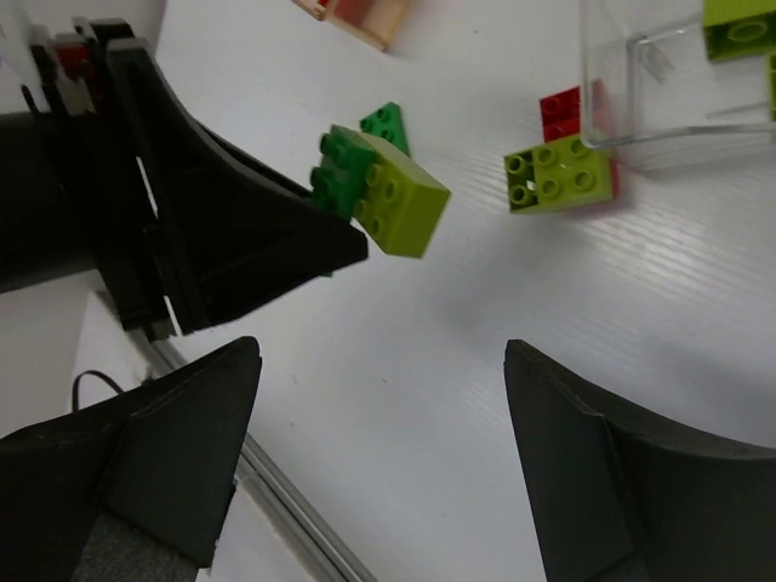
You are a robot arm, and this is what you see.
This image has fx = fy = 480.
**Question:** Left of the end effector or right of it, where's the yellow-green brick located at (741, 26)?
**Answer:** right

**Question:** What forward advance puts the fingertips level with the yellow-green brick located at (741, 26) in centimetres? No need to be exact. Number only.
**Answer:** 13

